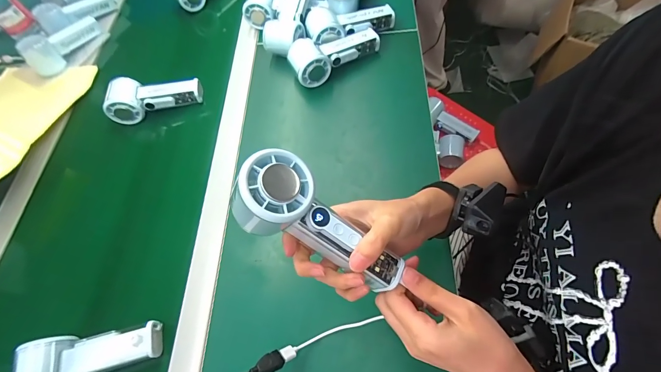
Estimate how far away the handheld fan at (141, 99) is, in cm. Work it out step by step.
Opposite edges: (104, 100), (202, 102)
Real size ≈ 16.6 cm
Apparent size = √((202 - 104)² + (102 - 100)²) = 98 px
Focal length ≈ 330 px
Depth = focal length × real size / apparent size = 330 × 16.6 / 98 = 55.9 cm
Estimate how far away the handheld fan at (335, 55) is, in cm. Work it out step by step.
Opposite edges: (294, 70), (372, 28)
Real size ≈ 14.6 cm
Apparent size = √((372 - 294)² + (70 - 28)²) = 89 px
Depth = focal length × real size / apparent size = 330 × 14.6 / 89 = 54.1 cm
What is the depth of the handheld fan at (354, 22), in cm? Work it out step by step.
Opposite edges: (305, 30), (394, 11)
Real size ≈ 15.6 cm
Apparent size = √((394 - 305)² + (30 - 11)²) = 91 px
Depth = focal length × real size / apparent size = 330 × 15.6 / 91 = 56.6 cm
